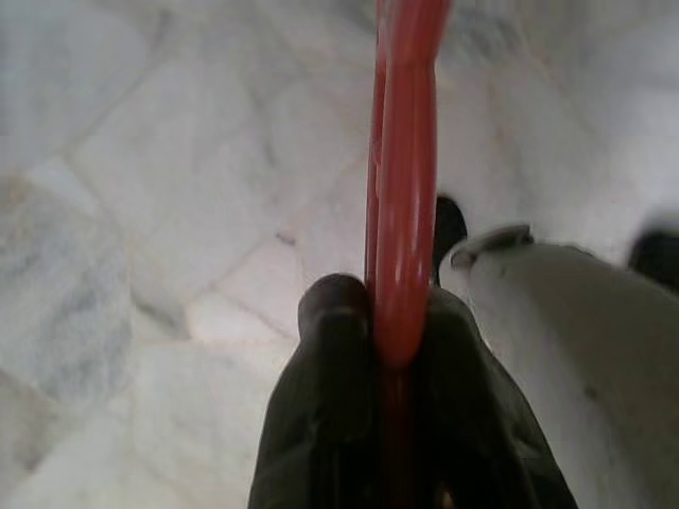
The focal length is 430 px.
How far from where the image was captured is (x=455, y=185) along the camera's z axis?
605mm

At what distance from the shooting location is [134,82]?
0.654 meters

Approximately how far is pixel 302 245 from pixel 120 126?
0.341 m

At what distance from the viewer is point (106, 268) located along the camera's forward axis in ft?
2.291

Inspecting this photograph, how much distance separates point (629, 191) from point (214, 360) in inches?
25.87

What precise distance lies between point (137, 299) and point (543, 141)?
0.658m

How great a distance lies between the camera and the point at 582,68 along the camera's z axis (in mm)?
568

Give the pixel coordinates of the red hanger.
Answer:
(403, 159)

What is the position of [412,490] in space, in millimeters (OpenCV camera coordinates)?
(10, 35, 64)

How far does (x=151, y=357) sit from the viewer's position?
709 mm

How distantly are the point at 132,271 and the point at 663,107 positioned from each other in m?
0.803

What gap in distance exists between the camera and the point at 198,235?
2.197ft

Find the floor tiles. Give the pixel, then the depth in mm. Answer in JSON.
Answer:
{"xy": [128, 212], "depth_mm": 681}

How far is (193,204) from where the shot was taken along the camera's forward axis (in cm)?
66.4

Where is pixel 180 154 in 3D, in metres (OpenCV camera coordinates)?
(-0.250, -0.155, 0.657)

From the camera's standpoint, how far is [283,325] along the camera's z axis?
0.670m

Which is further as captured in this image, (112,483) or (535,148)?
(112,483)

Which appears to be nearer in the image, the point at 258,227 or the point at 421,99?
the point at 421,99
